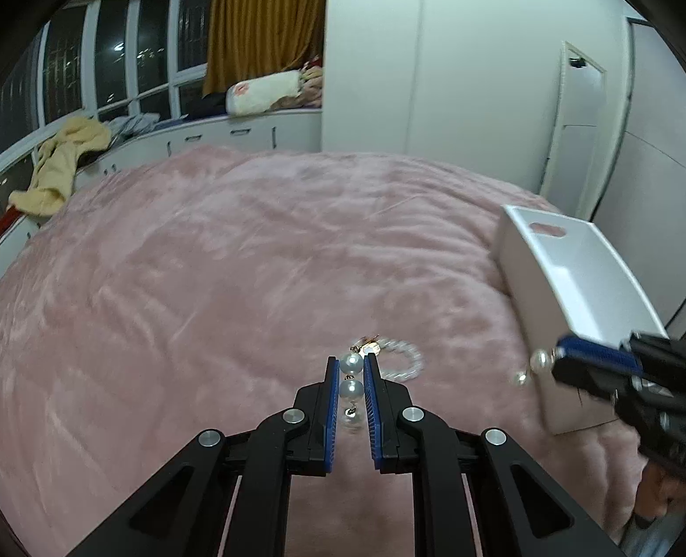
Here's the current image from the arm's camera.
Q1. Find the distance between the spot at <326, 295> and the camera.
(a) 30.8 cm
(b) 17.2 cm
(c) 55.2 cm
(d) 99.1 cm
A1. (a)

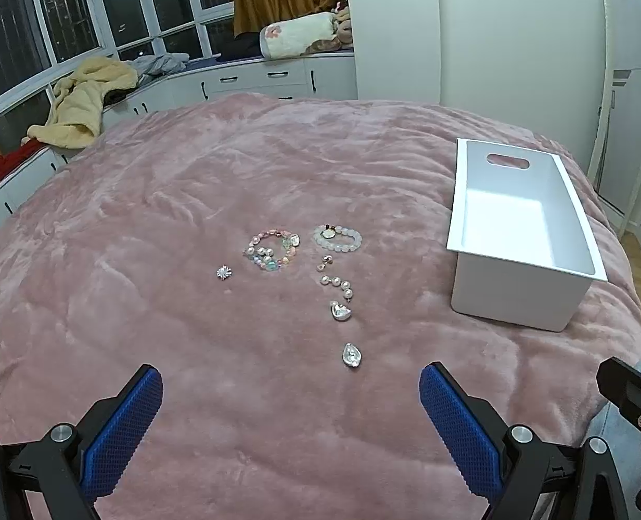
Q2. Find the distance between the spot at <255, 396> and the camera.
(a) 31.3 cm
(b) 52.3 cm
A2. (a)

